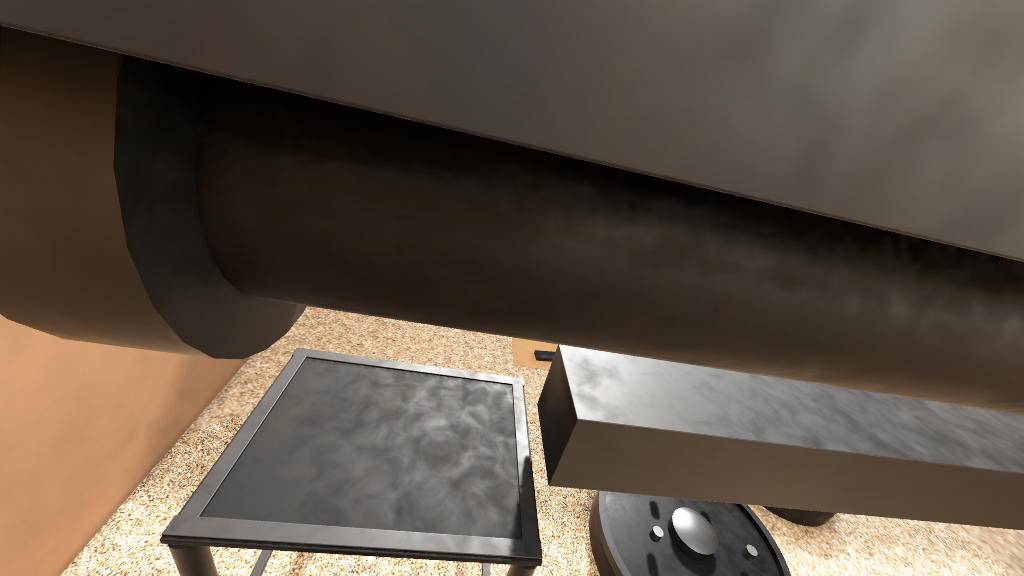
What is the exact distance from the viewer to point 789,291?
0.383m

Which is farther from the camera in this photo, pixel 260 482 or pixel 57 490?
pixel 57 490

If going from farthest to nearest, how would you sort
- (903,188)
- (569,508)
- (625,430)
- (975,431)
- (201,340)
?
1. (569,508)
2. (975,431)
3. (625,430)
4. (201,340)
5. (903,188)

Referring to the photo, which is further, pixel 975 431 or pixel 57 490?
pixel 57 490

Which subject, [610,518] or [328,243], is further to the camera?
[610,518]

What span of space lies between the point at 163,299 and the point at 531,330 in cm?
32.4

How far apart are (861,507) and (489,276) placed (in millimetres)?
976

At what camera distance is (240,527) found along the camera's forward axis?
58.9 centimetres

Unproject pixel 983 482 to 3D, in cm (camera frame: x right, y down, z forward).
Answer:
(95.0, 39.2, 74.8)

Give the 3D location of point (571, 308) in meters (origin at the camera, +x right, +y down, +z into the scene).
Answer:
(0.061, 0.021, 0.381)

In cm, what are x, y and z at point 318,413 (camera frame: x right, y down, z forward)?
(-41.9, 27.2, 80.4)

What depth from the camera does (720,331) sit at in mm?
405

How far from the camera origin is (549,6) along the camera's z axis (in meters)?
0.133

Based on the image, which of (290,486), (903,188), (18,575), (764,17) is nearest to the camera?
(764,17)

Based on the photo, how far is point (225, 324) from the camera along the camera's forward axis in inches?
14.85

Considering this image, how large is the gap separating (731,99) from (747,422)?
71.9 centimetres

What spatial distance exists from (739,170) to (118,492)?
1.997 meters

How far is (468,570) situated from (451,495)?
0.922m

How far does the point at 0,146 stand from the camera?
224mm

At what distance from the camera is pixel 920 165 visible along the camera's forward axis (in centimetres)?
16.8

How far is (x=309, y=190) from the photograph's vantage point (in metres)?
0.312

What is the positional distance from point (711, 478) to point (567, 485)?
273 millimetres

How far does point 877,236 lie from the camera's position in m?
0.394
